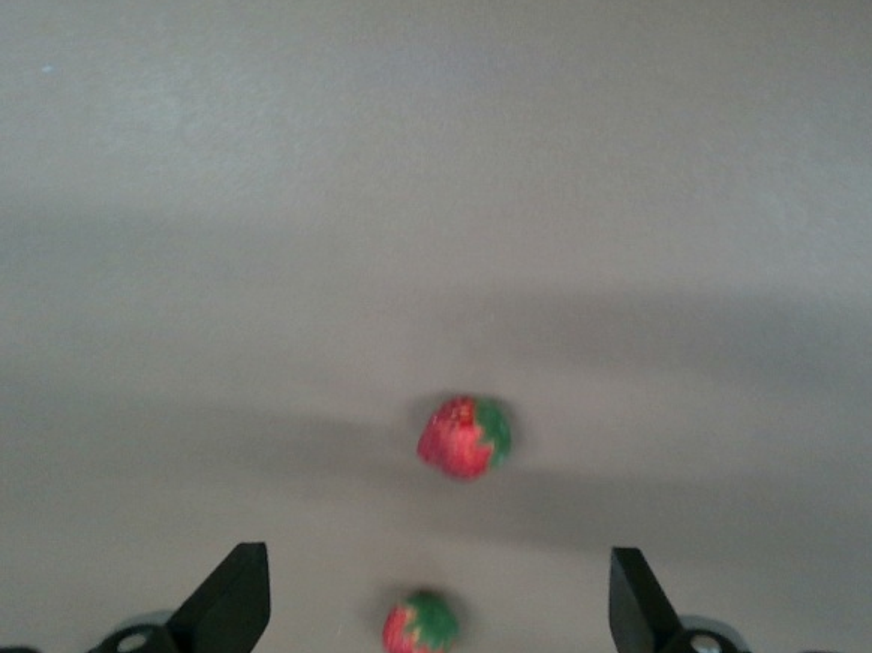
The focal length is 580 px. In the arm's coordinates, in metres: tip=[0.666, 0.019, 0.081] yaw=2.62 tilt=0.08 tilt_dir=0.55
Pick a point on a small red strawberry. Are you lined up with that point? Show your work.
Small red strawberry: at (465, 441)
Going straight down, the gripper lands at: (460, 470)
Gap right in the image ~ 0.002 m
Gap up in the image ~ 0.012 m
Image right, in the arm's axes = (cos(yaw), sin(yaw)) = (cos(2.62), sin(2.62)) = (-0.867, 0.498)
Image up, in the arm's axes = (-sin(yaw), cos(yaw)) = (-0.498, -0.867)
Move = gap right * image right + gap up * image up = 0.002 * (-0.867, 0.498) + 0.012 * (-0.498, -0.867) = (-0.008, -0.009) m
New position = tip + move = (0.666, 0.019) + (-0.008, -0.009) = (0.658, 0.010) m
Length of the move = sqrt((-0.008)**2 + (-0.009)**2) = 0.012 m
Lined up (within 0.02 m)? 0.012 < 0.02, so yes
